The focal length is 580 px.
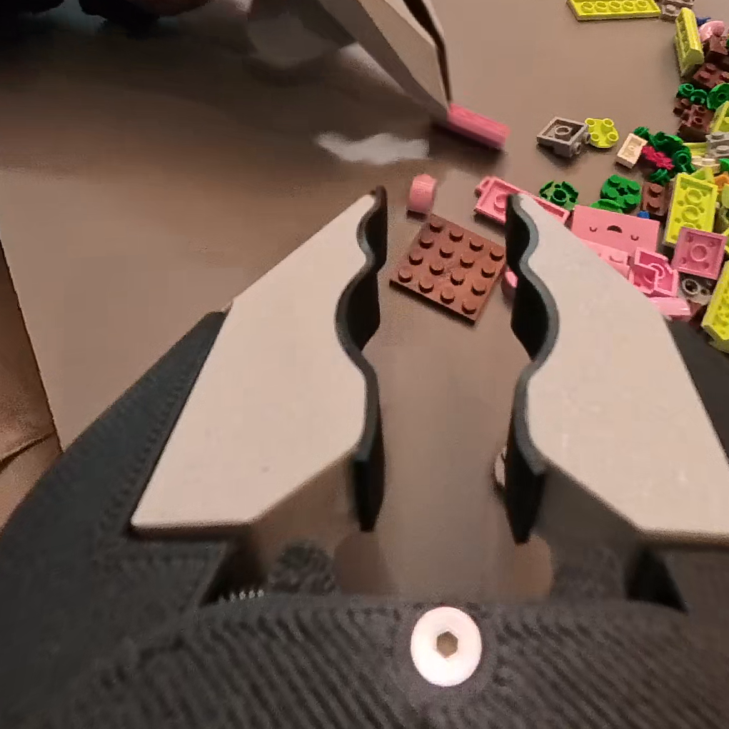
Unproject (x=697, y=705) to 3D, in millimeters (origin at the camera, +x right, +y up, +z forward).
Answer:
(27, -26, 50)

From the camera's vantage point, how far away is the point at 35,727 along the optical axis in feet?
0.184

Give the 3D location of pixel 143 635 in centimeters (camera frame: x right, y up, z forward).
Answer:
(-2.0, -2.4, 6.4)

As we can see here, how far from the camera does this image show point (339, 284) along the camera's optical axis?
0.330ft

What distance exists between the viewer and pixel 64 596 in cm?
6.8

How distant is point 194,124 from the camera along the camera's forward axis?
217mm

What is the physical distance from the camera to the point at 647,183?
0.680 feet

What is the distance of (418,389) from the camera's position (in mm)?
181

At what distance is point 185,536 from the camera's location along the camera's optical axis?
0.234 feet

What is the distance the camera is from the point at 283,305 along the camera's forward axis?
3.84 inches

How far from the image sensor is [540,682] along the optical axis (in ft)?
0.172
